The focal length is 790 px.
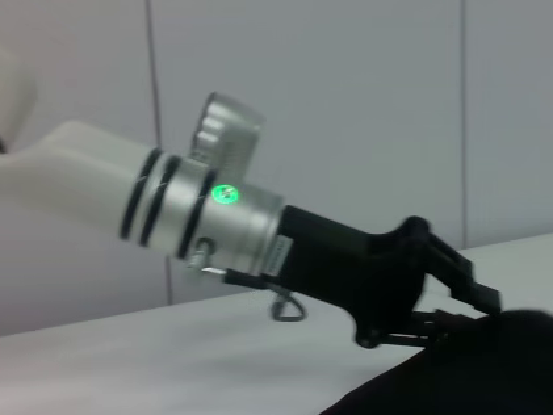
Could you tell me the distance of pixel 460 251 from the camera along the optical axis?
981mm

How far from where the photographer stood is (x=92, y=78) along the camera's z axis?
31.69 inches

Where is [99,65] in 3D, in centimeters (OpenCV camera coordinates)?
(-17.4, -14.1, 80.6)

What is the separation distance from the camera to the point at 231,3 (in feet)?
2.784

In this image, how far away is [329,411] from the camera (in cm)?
49.2

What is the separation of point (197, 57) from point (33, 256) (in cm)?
26.0

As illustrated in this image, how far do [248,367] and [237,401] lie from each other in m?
0.068

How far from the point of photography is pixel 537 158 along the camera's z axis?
104.1 centimetres

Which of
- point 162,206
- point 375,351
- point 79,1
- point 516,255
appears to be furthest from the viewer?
point 516,255

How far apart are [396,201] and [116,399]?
1.640 ft

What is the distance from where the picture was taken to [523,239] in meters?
1.022

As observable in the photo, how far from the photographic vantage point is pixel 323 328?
68.4 centimetres

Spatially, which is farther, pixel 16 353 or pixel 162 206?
pixel 16 353

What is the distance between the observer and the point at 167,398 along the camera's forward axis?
54.6 centimetres

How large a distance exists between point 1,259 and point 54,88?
171 millimetres

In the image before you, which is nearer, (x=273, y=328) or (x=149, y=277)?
(x=273, y=328)

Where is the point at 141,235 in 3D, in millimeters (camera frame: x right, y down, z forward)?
(-82, 17, 493)

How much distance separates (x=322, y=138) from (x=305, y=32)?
0.120 meters

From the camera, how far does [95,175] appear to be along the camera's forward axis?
0.486 meters

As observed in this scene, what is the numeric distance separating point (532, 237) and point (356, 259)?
612 mm

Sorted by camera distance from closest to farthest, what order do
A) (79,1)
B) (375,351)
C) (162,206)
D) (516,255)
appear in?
(162,206)
(375,351)
(79,1)
(516,255)

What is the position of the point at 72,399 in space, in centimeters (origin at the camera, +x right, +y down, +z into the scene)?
(-13.8, 13.1, 55.9)

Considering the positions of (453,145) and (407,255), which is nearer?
(407,255)
